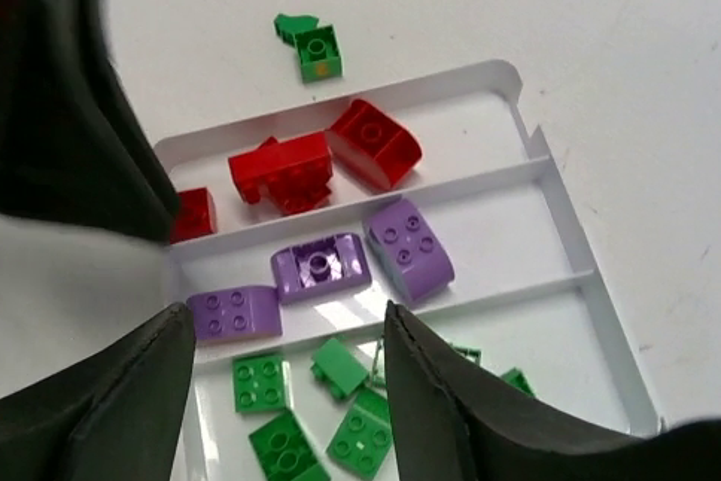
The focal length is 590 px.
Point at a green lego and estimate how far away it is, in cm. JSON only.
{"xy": [294, 474], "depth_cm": 33.9}
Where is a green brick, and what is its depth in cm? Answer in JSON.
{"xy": [337, 370], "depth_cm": 34.9}
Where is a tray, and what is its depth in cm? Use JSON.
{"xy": [526, 300], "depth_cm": 37.9}
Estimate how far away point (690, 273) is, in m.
0.38
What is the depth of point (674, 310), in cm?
37.1
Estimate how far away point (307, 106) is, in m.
0.41
